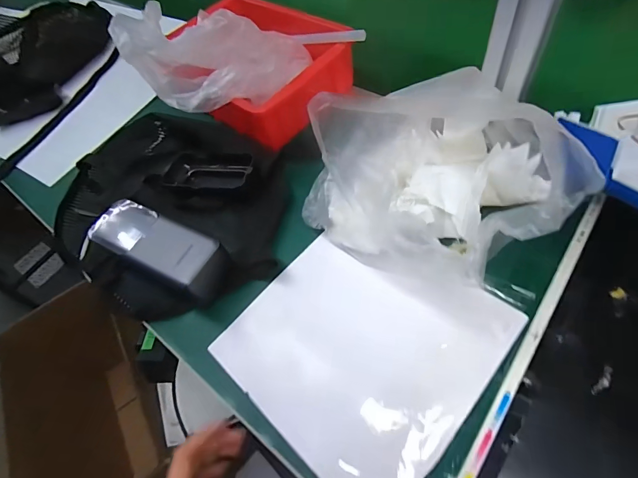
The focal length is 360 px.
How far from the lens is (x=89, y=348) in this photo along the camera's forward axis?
0.728 m

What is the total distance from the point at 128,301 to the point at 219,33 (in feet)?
0.936

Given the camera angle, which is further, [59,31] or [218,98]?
[59,31]

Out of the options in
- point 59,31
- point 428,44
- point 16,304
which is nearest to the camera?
point 59,31

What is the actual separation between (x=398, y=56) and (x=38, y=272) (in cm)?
145.6

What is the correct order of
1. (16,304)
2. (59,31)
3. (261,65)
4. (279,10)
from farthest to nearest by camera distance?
(16,304), (59,31), (279,10), (261,65)

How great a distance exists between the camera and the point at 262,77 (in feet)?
1.357

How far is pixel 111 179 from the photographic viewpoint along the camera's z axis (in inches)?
17.69

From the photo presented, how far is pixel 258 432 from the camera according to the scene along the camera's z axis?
291mm

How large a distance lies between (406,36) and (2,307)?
161.2 cm

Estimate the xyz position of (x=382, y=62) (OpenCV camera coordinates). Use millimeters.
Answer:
(215, -590, 1158)

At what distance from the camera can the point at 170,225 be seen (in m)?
0.331

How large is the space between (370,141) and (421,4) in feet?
3.172

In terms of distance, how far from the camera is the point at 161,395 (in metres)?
0.693

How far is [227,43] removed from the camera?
0.375 m

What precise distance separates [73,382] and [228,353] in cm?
57.8

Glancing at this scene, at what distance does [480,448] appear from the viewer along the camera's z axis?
26.0 centimetres

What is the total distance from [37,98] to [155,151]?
30.1 cm

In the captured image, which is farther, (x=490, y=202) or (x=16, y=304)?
(x=16, y=304)

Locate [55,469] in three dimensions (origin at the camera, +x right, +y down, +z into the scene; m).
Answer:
(-0.501, 0.438, 0.736)

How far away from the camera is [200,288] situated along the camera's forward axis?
0.331 meters

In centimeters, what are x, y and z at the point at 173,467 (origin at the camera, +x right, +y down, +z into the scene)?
(-10.5, 16.6, 27.6)

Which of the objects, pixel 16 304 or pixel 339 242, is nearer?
pixel 339 242
